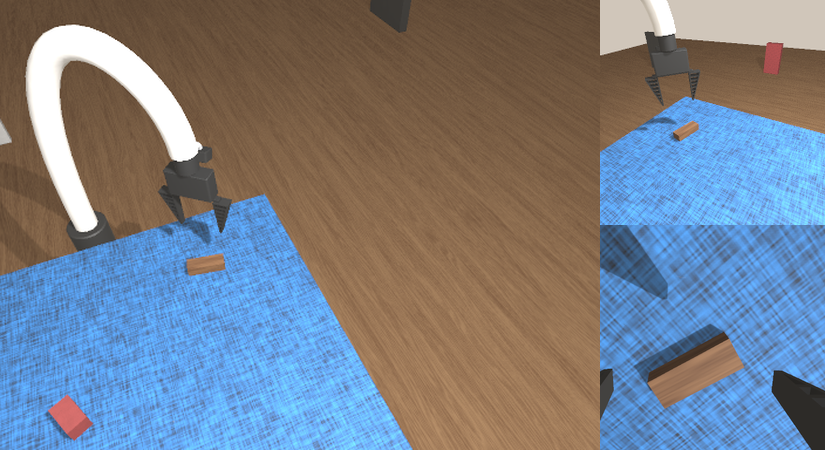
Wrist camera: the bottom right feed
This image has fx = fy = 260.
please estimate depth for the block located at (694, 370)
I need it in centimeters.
That's 21.8cm.
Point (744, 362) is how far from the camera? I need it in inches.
About 9.7in from the camera.
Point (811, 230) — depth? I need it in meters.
It's 0.222m away.
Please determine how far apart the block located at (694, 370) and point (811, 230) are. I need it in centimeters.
I'd say 14.9cm.
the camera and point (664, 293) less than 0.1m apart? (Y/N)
N.
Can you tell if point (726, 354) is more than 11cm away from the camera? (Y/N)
Y.
